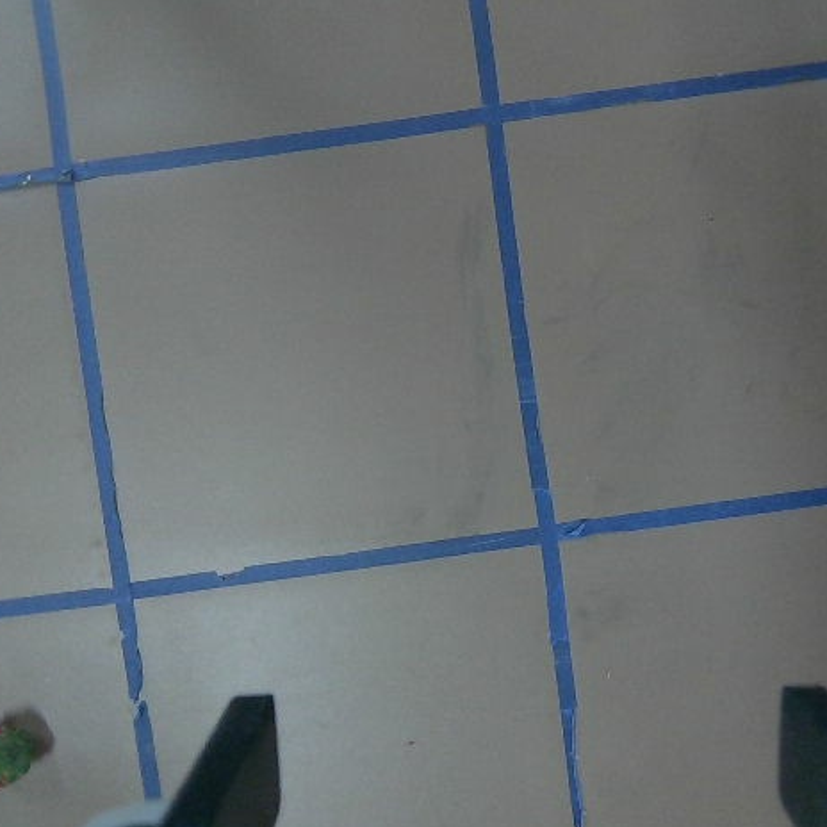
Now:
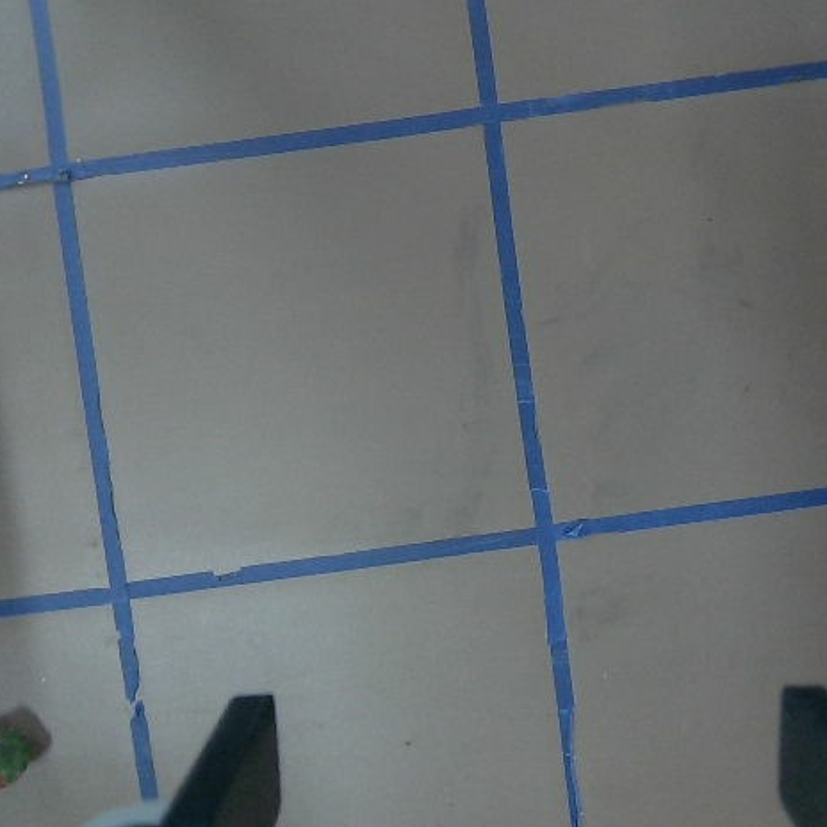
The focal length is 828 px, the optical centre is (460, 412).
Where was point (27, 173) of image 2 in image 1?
[30, 174]
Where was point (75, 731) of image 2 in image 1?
[78, 731]
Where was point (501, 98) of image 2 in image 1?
[503, 99]
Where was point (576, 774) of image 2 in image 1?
[578, 774]
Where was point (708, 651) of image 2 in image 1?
[710, 651]
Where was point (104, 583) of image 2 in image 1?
[107, 583]
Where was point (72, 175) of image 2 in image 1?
[75, 176]
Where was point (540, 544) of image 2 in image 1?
[542, 544]
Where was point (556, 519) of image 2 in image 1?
[559, 519]
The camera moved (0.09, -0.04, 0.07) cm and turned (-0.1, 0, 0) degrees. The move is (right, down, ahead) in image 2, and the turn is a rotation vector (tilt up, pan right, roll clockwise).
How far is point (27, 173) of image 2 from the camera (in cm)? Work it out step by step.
Same point in image 1: (30, 174)
Lens distortion: small
Without the rotation = (30, 174) rotated by (0.1, 0, 0) degrees = (30, 172)
Shift in x = 30 - 27 = 3 px, too small to triangulate
Depth by eye ≈ 46.0 cm
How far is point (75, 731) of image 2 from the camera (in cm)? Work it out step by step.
Same point in image 1: (78, 731)
Lens distortion: small
Without the rotation = (78, 731) rotated by (0.1, 0, 0) degrees = (78, 729)
Shift in x = 78 - 75 = 3 px, too small to triangulate
Depth by eye ≈ 47.3 cm
